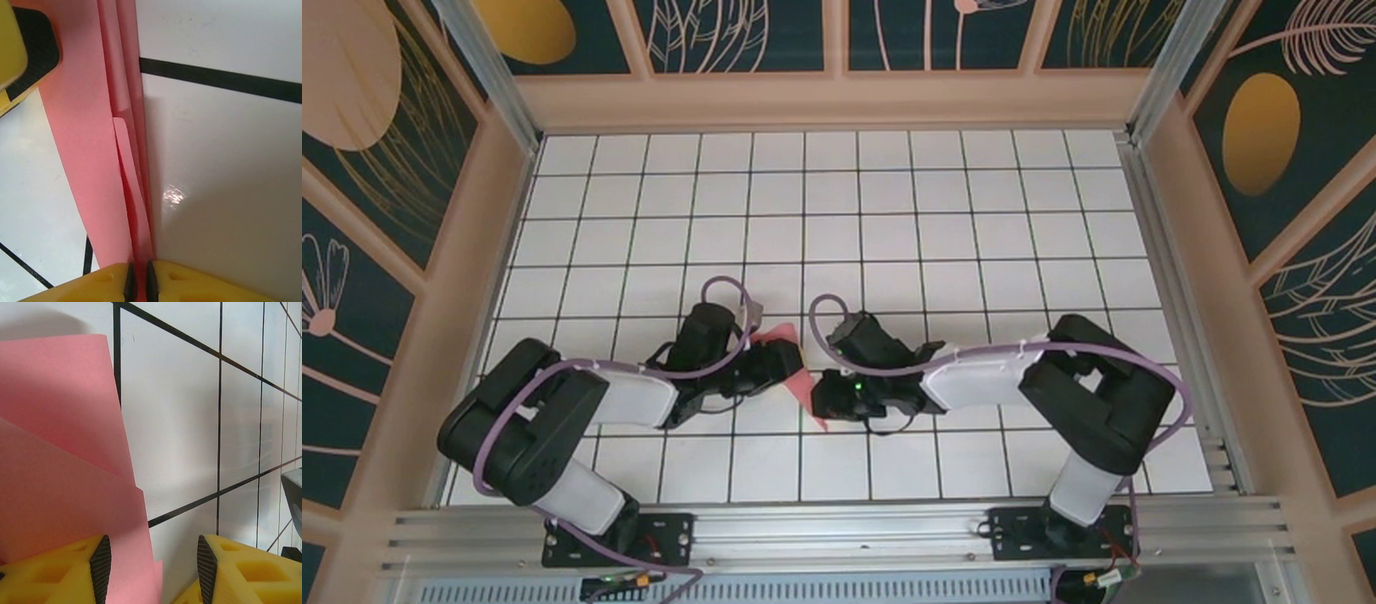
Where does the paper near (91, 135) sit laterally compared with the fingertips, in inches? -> About 0.6 inches left.
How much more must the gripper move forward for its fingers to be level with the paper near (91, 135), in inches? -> Roughly 0.7 inches ahead of the tips.
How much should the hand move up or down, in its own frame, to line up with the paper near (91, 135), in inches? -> 1.6 inches up.
